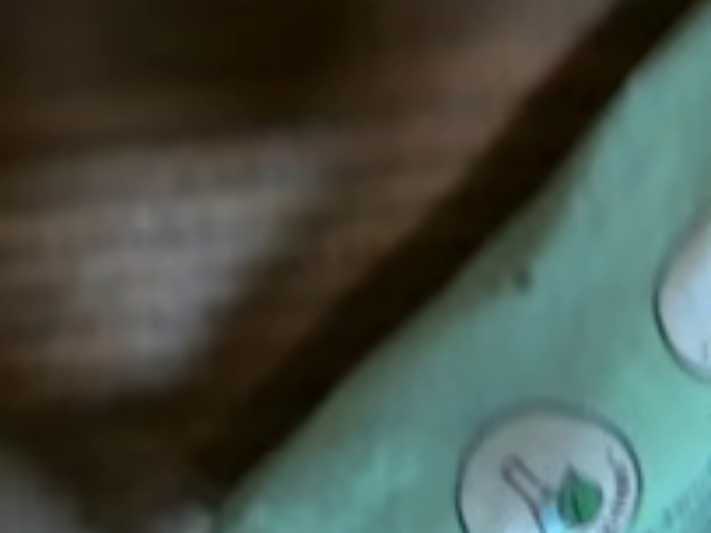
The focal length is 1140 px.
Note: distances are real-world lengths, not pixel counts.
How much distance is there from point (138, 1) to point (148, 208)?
0.052ft

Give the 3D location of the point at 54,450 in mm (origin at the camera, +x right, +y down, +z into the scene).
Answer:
(-26, 16, 101)

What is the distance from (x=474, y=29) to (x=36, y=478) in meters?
0.054

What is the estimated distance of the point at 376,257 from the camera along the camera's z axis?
3.79 inches

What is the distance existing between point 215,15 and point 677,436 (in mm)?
45

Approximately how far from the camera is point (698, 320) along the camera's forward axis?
0.255 ft

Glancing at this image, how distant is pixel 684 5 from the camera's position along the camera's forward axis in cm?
9.0

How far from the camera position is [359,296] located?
0.098 metres

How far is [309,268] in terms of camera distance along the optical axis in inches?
3.79

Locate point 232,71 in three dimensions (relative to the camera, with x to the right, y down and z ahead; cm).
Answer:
(-0.9, -1.4, 8.9)

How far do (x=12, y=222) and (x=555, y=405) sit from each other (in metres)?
0.044

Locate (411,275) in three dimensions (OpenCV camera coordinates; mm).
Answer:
(5, 1, 97)

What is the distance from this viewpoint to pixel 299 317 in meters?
0.098

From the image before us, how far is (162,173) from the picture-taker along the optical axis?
9.2 centimetres

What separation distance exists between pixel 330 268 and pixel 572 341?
2.4 centimetres

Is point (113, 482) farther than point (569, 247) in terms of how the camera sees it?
Yes

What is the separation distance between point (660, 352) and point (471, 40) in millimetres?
28

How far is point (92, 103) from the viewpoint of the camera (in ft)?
0.291

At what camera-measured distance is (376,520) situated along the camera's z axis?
8.5 cm
